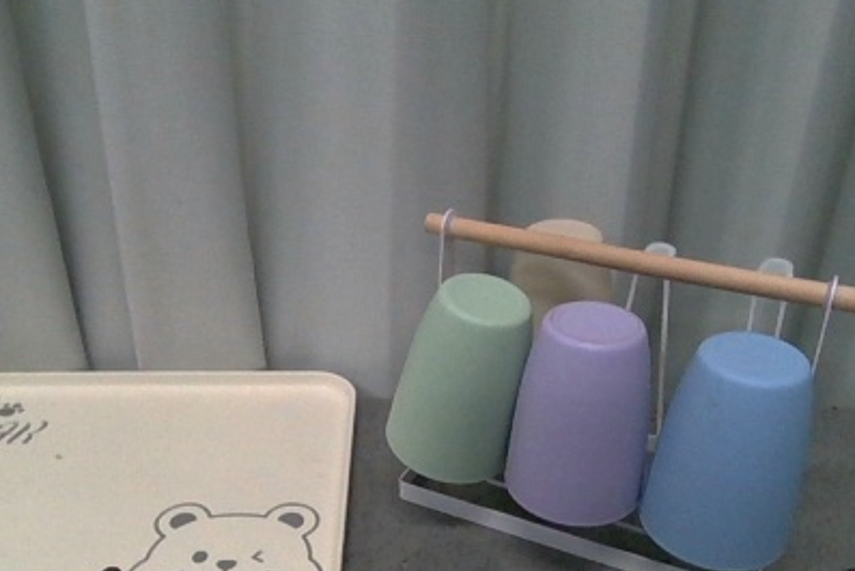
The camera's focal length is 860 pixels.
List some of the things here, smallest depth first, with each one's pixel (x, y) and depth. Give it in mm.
1. purple plastic cup: [582, 410]; 433 mm
2. green plastic cup: [453, 401]; 475 mm

